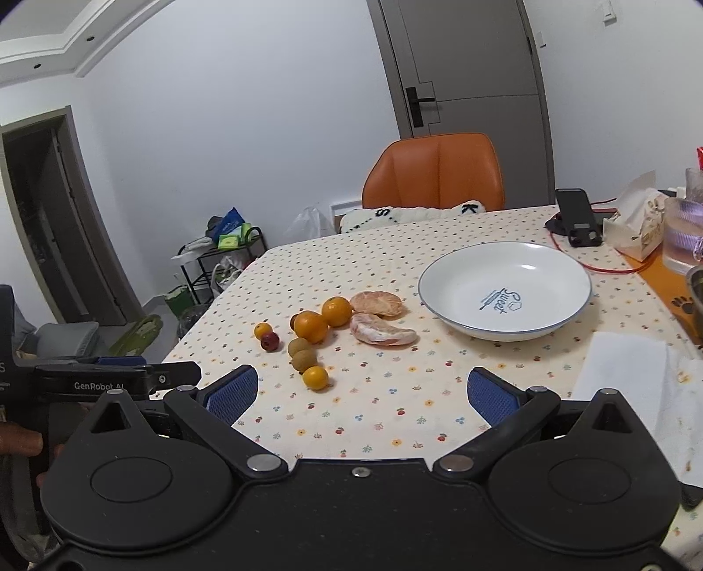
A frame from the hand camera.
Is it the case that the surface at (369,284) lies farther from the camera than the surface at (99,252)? No
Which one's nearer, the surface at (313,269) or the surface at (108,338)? The surface at (313,269)
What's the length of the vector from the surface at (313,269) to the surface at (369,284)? 15.4 cm
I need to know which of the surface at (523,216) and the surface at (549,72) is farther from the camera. The surface at (549,72)
